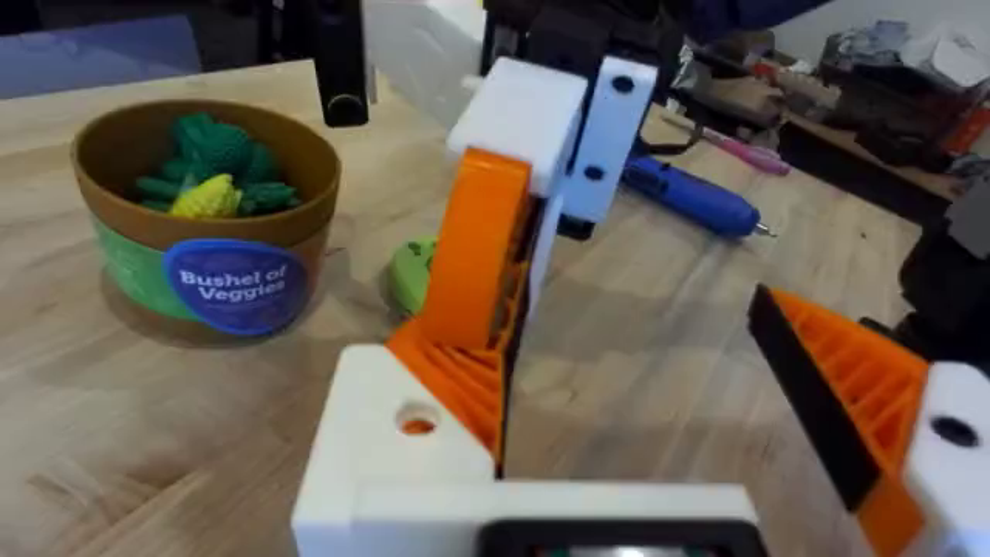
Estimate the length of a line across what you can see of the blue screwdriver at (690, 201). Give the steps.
Actual size ≈ 4.5 cm
Edge pixels: (684, 216), (702, 178)
Size in the image = √((702 - 684)² + (216 - 178)²) = 42 px
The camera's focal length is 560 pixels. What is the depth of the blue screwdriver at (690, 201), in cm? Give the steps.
Distance from the camera = focal length · actual size / size in the image = 560 · 4.5 / 42 = 60.0 cm
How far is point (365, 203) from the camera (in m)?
0.496
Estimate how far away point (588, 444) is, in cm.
35.0
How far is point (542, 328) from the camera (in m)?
0.425
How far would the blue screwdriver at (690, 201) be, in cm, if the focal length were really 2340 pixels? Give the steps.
Distance from the camera = focal length · actual size / size in the image = 2340 · 4.5 / 42 = 250.7 cm
